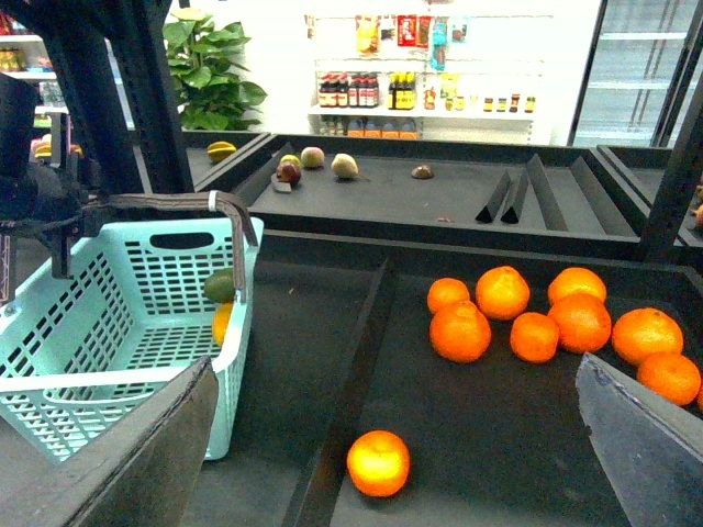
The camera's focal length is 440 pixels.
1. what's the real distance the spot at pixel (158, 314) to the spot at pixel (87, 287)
about 155 mm
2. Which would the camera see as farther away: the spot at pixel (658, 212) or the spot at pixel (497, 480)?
the spot at pixel (658, 212)
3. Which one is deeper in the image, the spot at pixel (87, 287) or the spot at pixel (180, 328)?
the spot at pixel (180, 328)
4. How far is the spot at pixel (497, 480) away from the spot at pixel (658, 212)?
about 605 mm
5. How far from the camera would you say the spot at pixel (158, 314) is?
about 792 mm
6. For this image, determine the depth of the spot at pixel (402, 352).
about 739 mm
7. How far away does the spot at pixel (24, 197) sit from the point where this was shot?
about 379 mm
